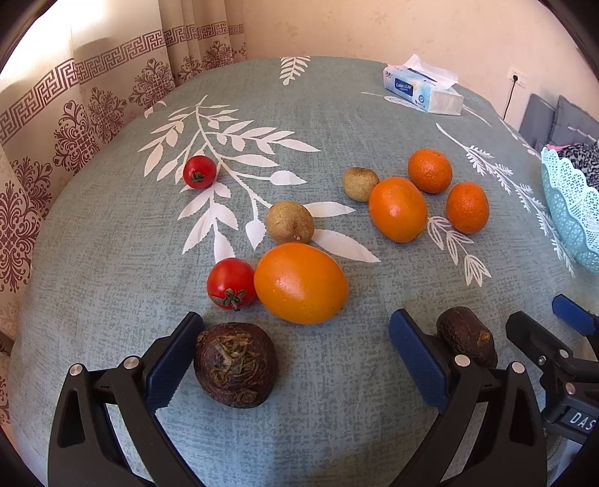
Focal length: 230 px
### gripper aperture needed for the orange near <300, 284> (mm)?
42 millimeters

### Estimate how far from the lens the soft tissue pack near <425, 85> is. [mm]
242 millimeters

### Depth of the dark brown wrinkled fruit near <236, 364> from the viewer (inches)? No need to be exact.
3 inches

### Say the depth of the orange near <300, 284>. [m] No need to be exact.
0.09 meters

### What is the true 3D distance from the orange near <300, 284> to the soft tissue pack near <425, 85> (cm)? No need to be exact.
35 centimeters

